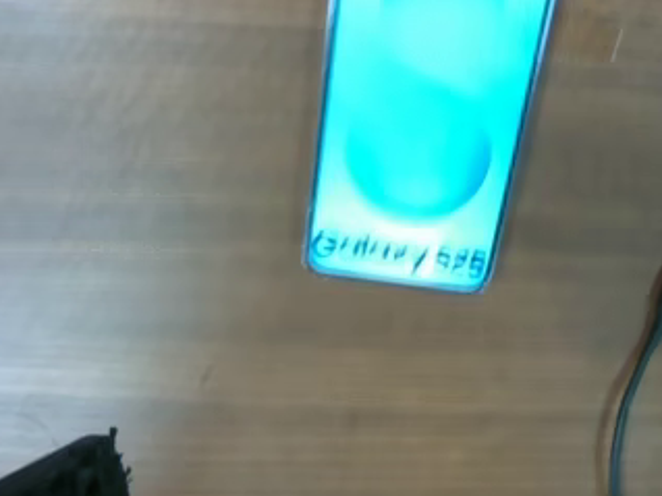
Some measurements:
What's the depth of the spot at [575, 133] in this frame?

approx. 0.233 meters

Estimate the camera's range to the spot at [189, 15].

approx. 0.229 meters

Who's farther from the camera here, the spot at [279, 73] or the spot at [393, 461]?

the spot at [393, 461]

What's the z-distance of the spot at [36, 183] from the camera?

approx. 0.256 meters

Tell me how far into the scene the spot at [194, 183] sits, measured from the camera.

approx. 0.252 meters

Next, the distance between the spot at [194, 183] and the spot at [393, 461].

approx. 0.147 meters

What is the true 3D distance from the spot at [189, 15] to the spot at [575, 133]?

approx. 0.138 meters

